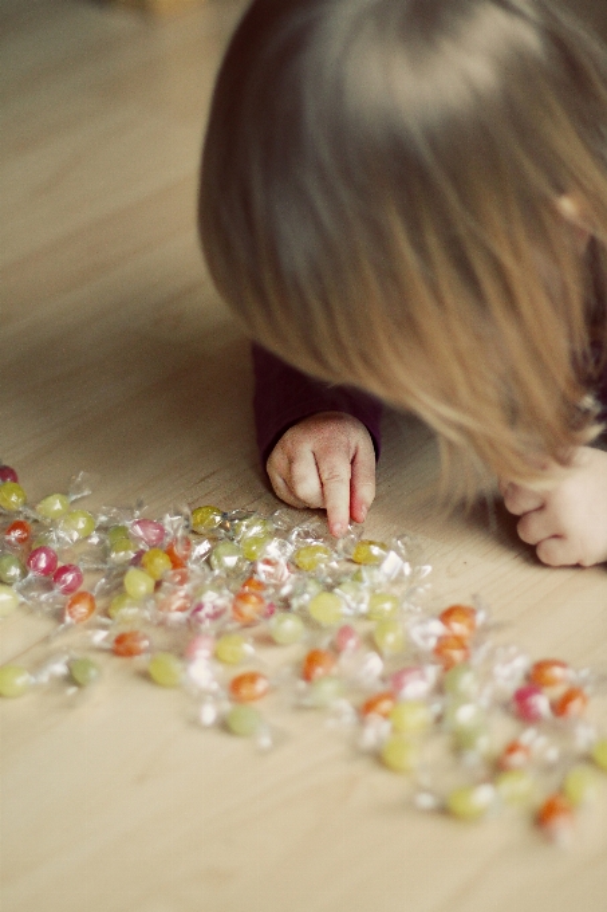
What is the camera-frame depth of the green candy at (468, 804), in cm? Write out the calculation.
Edge pixels: (446, 802), (494, 802)
Actual size across the view ~ 2.0 cm
Apparent size = 494 - 446 = 48 px
Focal length ~ 2050 px
Depth = focal length * actual size / apparent size = 2050 * 2.0 / 48 = 85.4 cm
